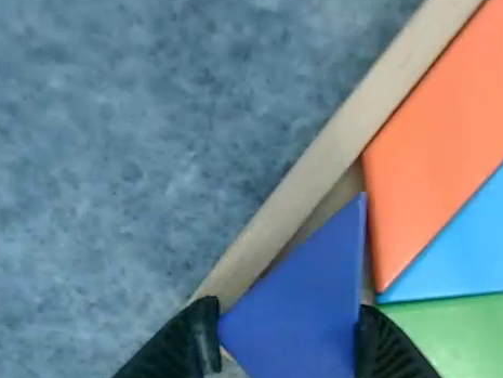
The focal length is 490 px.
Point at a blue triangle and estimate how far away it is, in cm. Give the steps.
Pixel: (287, 331)
Endpoints: (218, 325), (353, 334)
Apparent size = √((353 - 218)² + (334 - 325)²) = 135 px
Actual size ≈ 3.0 cm
Depth = focal length · actual size / apparent size = 490 · 3.0 / 135 = 10.9 cm
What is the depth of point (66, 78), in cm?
11.4
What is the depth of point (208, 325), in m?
0.107
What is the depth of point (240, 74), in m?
0.112
